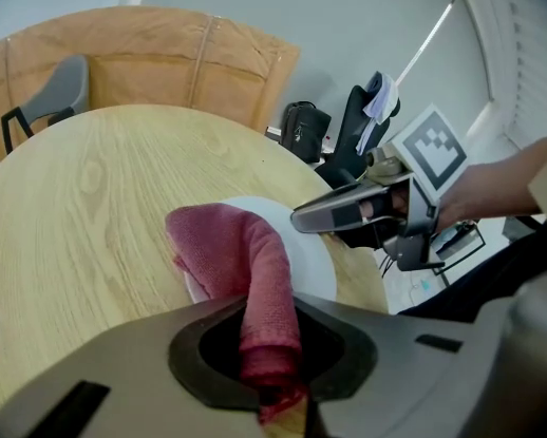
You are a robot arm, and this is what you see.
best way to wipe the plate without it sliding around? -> Steady the plate's rim with one gripper and wipe with light pressure using the other.
Distance, the spot at pixel (319, 169) to the white plate near (316, 263)? Answer in a sentence. -> It's about 84.6cm.
How far does the white plate near (316, 263) lie from the point of view of this shot? Answer in a sentence. -> It's about 17.7cm away.
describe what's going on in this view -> A gripper at the bottom of the frame holds a reddish cloth over a plate on a round wooden table. On the right, a person's hand is working a second gripper that has a black-and-white square marker on it. Behind the table there are chairs, a dark bag and a tan, paneled surface.
What's the depth to the spot at pixel (213, 197)? Tell me briefly. -> About 17.5cm from the camera.
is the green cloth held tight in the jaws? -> The cloth is reddish-pink, not green, and it does look pinched between the jaws.
